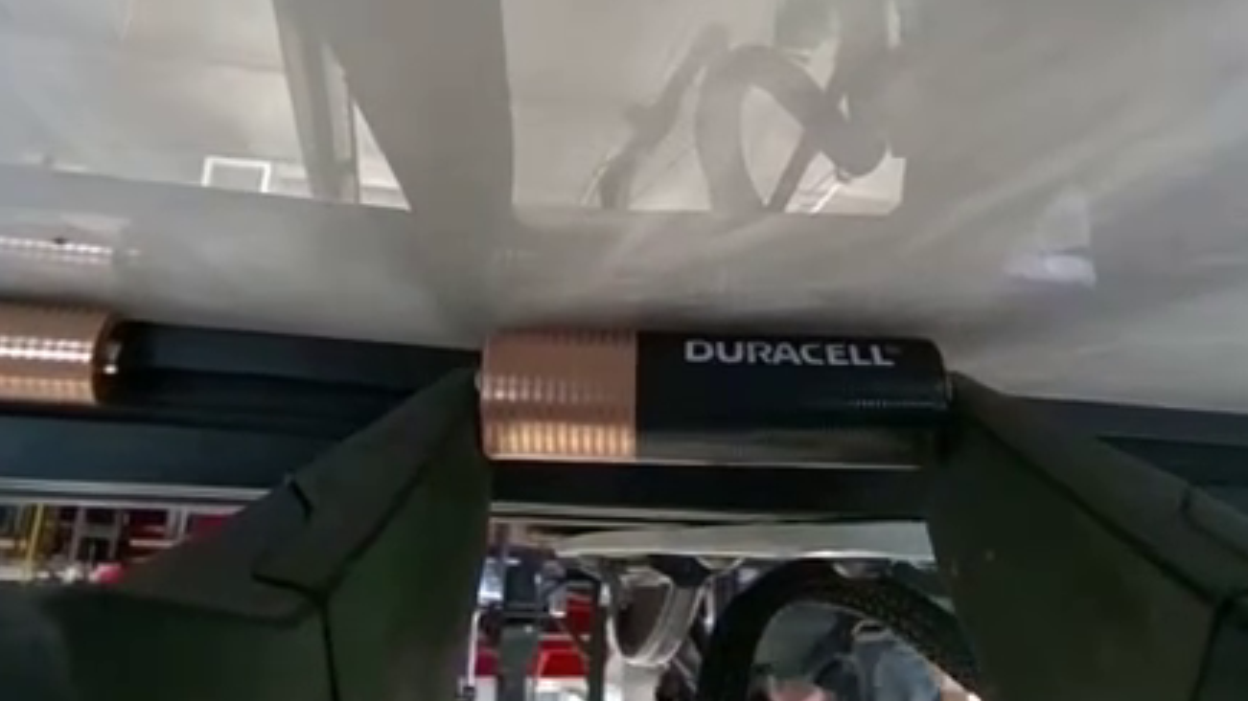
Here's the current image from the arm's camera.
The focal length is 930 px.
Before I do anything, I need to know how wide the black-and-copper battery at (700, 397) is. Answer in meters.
About 0.013 m.
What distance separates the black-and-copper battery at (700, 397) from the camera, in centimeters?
Its depth is about 9.6 cm.
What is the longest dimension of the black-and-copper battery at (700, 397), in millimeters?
That's around 48 mm.
